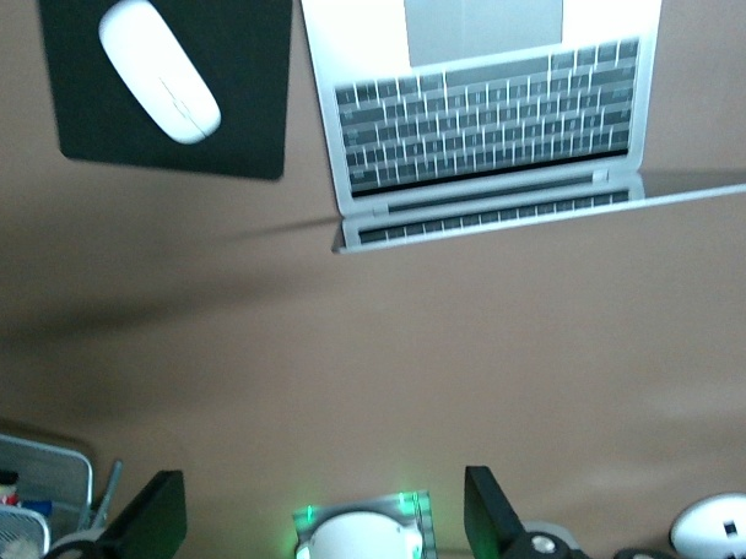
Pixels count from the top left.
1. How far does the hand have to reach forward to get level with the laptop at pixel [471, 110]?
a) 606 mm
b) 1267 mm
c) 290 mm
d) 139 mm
c)
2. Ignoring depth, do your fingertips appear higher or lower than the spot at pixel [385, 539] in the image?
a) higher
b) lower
a)
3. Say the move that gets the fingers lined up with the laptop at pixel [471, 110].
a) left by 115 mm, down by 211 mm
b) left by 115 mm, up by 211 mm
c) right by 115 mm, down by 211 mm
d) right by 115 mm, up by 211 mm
d)
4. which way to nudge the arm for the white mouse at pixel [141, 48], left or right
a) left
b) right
a)
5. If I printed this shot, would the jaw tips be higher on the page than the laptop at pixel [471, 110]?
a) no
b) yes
a)
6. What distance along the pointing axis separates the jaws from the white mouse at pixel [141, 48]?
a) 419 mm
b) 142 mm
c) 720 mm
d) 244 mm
d)
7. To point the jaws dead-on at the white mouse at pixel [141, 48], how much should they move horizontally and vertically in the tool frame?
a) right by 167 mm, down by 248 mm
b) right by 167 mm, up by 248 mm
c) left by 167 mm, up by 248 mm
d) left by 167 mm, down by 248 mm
c)
